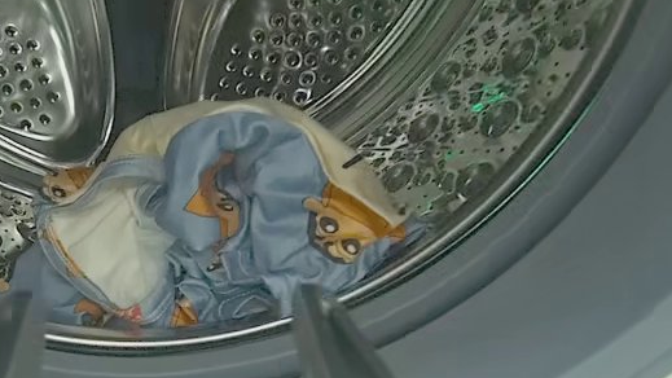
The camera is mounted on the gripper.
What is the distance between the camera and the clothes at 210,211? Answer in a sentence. It's roughly 10.4 inches from the lens.
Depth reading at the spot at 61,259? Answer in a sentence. The spot at 61,259 sits about 11.4 inches away.
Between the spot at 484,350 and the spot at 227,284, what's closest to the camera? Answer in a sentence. That's the spot at 484,350.
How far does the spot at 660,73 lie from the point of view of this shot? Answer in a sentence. I'd estimate 7.4 inches.
